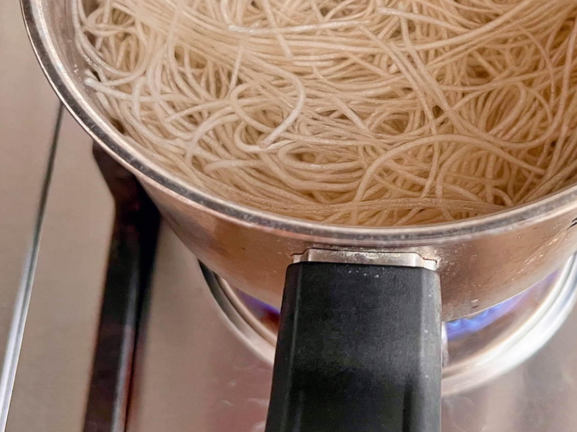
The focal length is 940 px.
**Question:** At what distance from the camera does the stove burner appear?
Options: 51 centimetres | 27 centimetres
**Answer:** 27 centimetres

